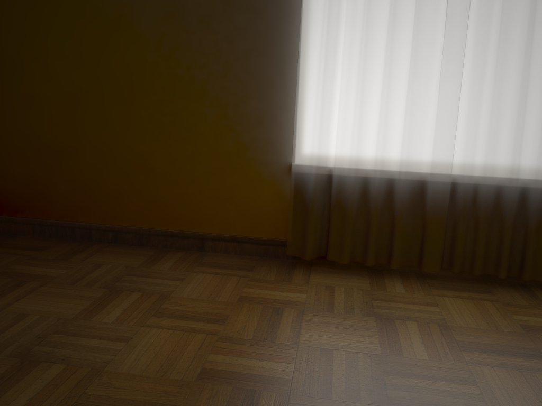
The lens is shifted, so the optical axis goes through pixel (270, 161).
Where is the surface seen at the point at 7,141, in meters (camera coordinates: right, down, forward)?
(-1.39, -0.10, 2.46)

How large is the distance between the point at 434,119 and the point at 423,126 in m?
0.06

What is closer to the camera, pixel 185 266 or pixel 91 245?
pixel 185 266

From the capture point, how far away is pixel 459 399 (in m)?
1.25

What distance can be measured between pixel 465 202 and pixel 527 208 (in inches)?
10.5

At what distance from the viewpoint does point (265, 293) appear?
1882 millimetres

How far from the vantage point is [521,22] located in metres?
1.97

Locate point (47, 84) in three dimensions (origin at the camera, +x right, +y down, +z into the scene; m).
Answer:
(-1.14, -0.39, 2.39)

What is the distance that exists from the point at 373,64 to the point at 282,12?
0.49 metres

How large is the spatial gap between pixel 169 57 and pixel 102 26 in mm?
374

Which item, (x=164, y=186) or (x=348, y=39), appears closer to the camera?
(x=348, y=39)

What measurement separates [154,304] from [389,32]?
4.80 ft

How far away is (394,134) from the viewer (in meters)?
2.10

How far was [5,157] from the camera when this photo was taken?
247cm

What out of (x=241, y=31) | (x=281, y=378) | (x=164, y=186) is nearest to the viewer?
(x=281, y=378)

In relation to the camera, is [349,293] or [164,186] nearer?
[349,293]

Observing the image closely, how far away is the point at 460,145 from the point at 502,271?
0.59 metres

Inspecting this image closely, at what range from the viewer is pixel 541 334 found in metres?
1.63

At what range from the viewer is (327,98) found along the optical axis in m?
2.10

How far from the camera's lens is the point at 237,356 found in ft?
4.62

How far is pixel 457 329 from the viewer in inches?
64.8

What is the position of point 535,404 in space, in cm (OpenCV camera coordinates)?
(70, 65, 124)

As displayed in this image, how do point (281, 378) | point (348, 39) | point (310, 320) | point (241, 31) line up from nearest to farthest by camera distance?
point (281, 378), point (310, 320), point (348, 39), point (241, 31)
